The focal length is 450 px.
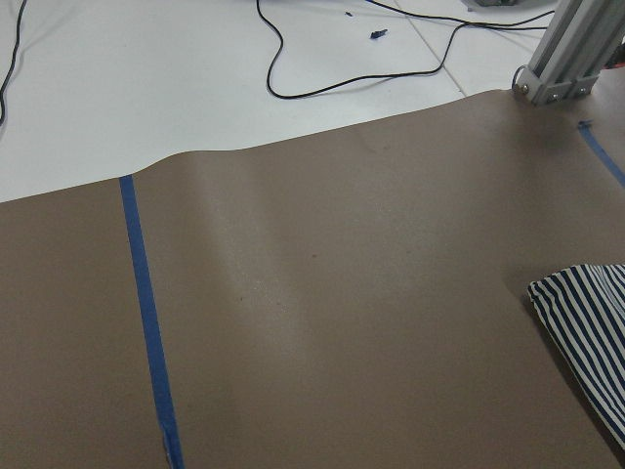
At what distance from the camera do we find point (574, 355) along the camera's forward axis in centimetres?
29.9

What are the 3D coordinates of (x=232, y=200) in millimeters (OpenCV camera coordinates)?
(-63, -29, 360)

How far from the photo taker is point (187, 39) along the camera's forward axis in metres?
0.631

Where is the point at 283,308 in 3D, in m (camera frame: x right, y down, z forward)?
(-0.020, 0.049, 0.313)

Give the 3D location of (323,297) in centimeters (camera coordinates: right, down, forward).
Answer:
(0.8, 4.2, 31.9)

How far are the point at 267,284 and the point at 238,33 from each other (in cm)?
46.0

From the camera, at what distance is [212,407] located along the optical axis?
0.277m

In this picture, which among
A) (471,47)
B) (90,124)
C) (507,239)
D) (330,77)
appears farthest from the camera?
(471,47)

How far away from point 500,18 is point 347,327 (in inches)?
24.04

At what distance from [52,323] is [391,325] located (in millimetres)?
227

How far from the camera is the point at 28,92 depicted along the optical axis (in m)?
0.563

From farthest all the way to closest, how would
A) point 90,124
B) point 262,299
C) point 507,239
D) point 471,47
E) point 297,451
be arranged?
point 471,47 → point 90,124 → point 507,239 → point 262,299 → point 297,451

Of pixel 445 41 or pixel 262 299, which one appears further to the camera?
pixel 445 41

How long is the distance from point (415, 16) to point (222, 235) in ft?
1.732

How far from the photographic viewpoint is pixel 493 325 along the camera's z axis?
1.027 ft

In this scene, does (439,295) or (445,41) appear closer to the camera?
(439,295)

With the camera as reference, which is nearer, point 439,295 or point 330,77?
point 439,295

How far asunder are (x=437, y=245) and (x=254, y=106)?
12.88 inches

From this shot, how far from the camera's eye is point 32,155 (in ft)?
1.676

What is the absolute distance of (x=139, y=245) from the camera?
1.098 ft

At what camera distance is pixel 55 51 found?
605mm

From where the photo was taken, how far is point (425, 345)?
30.4cm

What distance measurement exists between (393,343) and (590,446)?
0.430ft
